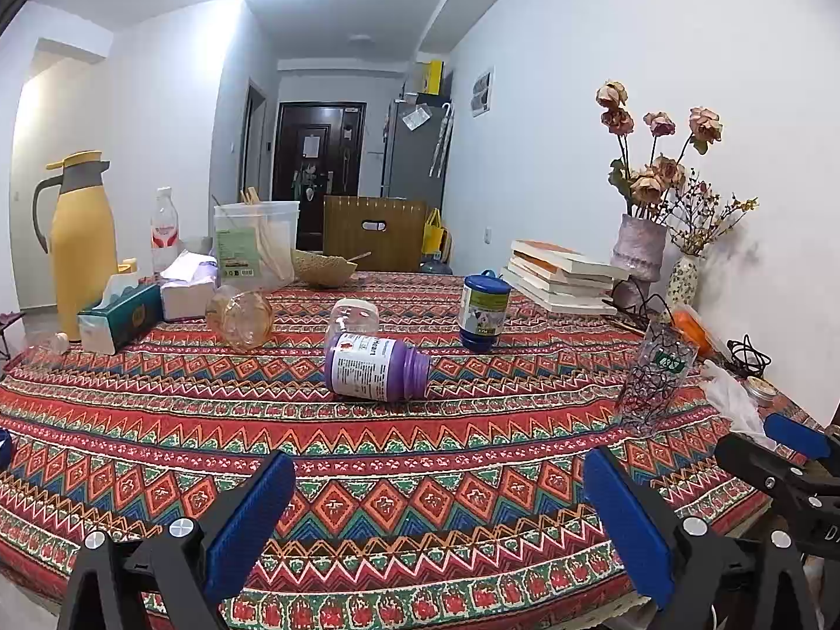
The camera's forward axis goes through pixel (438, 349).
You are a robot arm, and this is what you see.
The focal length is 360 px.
- Taking the camera as the origin, where is the blue-lidded jar? Express it as x, y, z in millimeters along x right, y down, z forward.
= (60, -61, 451)
- Tell me the x, y and z of the purple bottle as seen from the camera, in millimeters, with x right, y down, z forward.
= (-58, 16, 328)
